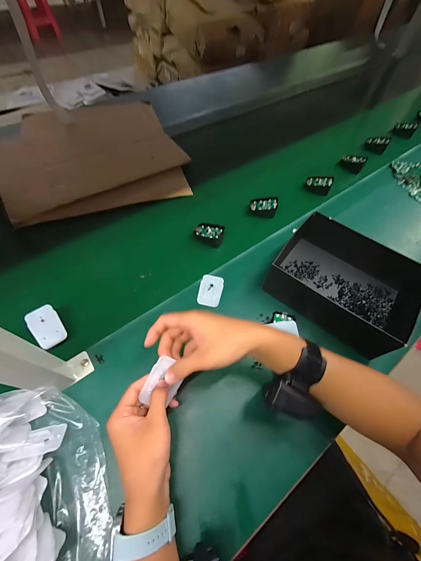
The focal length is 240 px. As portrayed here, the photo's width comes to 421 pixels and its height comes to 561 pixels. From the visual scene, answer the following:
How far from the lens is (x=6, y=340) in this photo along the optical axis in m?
0.267

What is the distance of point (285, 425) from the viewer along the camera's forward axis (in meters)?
0.378

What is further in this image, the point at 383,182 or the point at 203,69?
the point at 203,69

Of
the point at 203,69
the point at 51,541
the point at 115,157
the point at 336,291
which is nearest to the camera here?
the point at 51,541

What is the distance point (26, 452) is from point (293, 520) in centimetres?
43.9

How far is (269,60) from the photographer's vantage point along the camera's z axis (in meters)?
1.457

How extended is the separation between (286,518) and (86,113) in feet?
3.913

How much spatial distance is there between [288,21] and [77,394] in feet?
8.612

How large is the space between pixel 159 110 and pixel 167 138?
31.1cm

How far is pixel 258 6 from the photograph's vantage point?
1736 mm

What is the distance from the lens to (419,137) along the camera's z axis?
2.850 feet

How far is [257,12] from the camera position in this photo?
1.761 metres

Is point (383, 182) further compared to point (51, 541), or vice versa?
point (383, 182)

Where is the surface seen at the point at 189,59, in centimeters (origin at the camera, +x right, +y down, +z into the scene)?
(-14.7, -154.2, 169.4)

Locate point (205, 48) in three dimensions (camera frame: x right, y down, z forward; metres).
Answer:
(-0.032, -1.487, 1.557)

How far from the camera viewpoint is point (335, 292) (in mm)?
495

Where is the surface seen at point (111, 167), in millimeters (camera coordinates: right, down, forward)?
(-278, -319, 685)

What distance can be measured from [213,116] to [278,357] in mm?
962

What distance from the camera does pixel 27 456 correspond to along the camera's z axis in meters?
0.322

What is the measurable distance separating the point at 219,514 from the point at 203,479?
4.1 centimetres

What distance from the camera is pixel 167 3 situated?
5.306 feet

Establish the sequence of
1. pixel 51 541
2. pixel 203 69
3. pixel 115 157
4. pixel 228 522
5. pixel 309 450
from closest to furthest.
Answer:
1. pixel 51 541
2. pixel 228 522
3. pixel 309 450
4. pixel 115 157
5. pixel 203 69

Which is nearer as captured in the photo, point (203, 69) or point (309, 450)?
point (309, 450)
